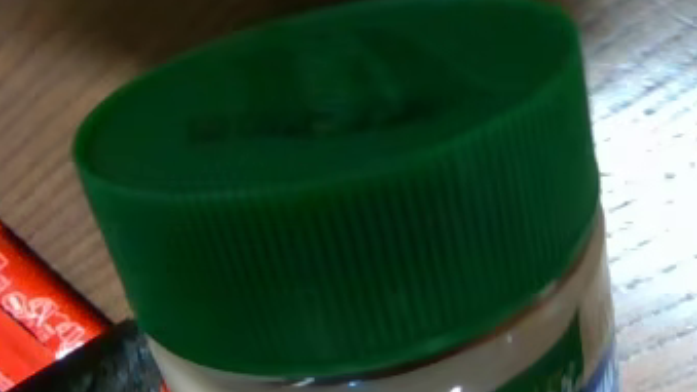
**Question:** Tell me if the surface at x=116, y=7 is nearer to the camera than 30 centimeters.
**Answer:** yes

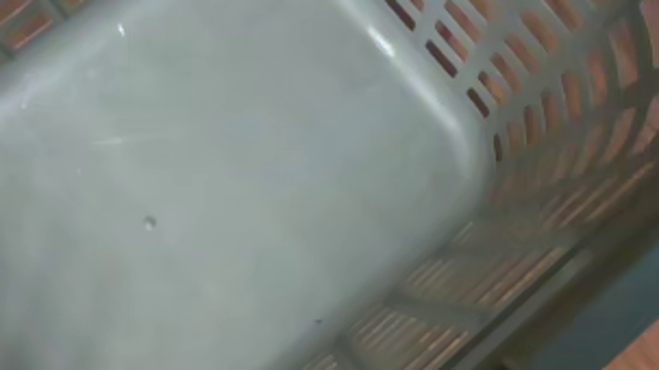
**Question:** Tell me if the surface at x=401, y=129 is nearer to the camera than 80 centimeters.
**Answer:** yes

